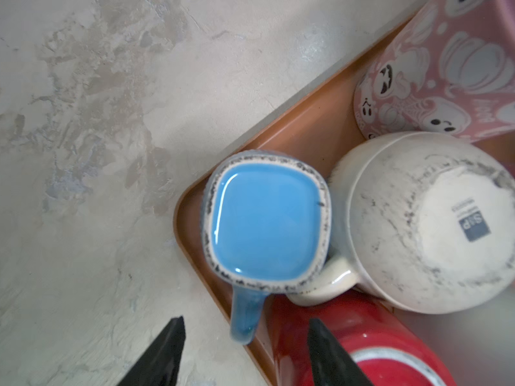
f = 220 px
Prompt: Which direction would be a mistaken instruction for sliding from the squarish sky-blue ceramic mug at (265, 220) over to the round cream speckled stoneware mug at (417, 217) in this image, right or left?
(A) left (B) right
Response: (A)

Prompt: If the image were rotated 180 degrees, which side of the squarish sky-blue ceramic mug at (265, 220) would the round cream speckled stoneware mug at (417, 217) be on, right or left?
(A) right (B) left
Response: (B)

